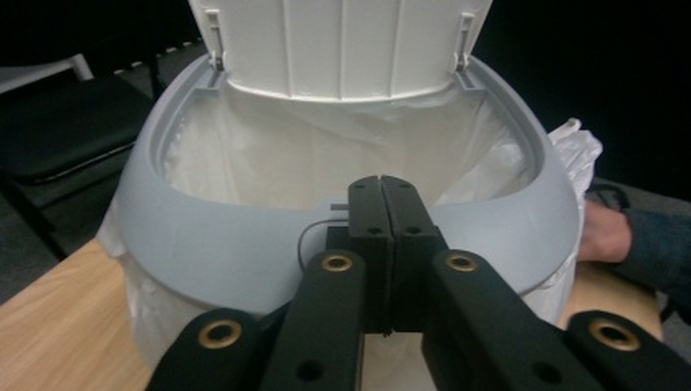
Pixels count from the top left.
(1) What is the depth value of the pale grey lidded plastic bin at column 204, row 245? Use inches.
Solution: 4.4
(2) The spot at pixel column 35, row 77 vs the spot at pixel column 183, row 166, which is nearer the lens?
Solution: spot at pixel column 183, row 166
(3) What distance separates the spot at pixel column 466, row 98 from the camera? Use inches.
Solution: 8.4
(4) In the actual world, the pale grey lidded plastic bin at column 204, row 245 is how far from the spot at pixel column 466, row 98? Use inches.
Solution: 6.8
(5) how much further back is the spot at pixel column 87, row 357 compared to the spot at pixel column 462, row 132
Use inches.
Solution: 3.8
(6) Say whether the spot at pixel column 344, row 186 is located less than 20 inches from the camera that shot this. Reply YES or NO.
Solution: YES
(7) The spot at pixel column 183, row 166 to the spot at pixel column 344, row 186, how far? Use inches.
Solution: 6.5
